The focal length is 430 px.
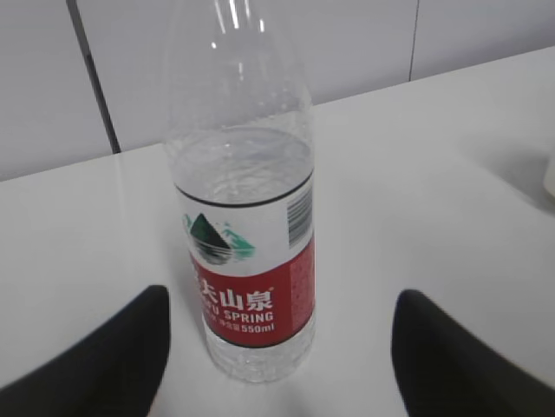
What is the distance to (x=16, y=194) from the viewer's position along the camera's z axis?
391 millimetres

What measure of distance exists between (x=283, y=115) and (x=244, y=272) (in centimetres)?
37.2

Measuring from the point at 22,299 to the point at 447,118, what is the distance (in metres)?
0.423

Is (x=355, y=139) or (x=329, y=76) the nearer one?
(x=355, y=139)

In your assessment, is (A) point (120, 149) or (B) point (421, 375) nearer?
(B) point (421, 375)

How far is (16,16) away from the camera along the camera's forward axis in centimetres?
35.8

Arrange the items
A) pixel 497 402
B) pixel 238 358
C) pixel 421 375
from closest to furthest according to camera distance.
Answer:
pixel 497 402
pixel 421 375
pixel 238 358

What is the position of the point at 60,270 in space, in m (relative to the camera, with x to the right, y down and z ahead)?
(-0.154, 0.054, 0.305)

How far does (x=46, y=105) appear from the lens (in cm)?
40.3

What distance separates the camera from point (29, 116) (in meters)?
0.402

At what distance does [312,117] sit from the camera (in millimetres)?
490

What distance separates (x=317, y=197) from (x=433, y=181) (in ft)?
0.333

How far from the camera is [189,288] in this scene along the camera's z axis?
0.928ft

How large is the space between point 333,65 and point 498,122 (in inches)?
7.69

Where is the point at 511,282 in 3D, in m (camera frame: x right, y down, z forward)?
(0.147, 0.056, 0.271)

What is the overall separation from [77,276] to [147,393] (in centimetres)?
23.1

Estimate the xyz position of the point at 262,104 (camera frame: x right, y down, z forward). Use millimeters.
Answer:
(-18, -106, 505)

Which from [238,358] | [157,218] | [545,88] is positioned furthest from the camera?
[545,88]

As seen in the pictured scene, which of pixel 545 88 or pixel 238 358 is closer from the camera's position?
pixel 238 358

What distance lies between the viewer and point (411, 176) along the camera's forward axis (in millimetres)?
376

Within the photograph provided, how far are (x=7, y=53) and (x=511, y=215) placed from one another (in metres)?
0.433

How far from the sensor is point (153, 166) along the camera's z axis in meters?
0.419

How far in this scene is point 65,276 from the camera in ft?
0.983
